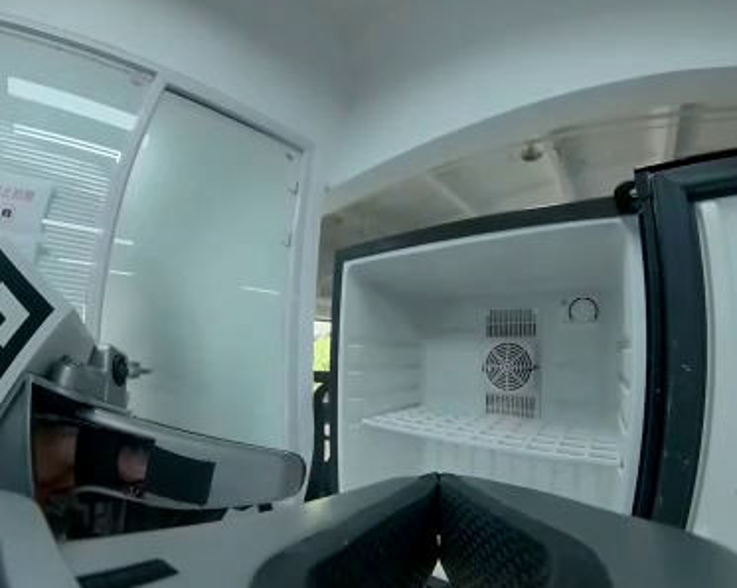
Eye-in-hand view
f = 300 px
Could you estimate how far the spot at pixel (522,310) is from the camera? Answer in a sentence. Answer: Measured from the camera, the spot at pixel (522,310) is 44.5 centimetres away.
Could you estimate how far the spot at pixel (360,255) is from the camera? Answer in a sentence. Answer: Measured from the camera, the spot at pixel (360,255) is 43.2 centimetres away.
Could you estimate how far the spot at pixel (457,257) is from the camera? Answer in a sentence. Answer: Measured from the camera, the spot at pixel (457,257) is 35.9 centimetres away.
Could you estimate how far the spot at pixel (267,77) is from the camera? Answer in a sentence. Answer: Measured from the camera, the spot at pixel (267,77) is 165.7 centimetres away.
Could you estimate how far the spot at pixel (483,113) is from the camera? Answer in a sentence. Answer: Measured from the camera, the spot at pixel (483,113) is 123.1 centimetres away.
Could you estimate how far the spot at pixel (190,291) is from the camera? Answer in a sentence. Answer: Measured from the camera, the spot at pixel (190,291) is 139.4 centimetres away.
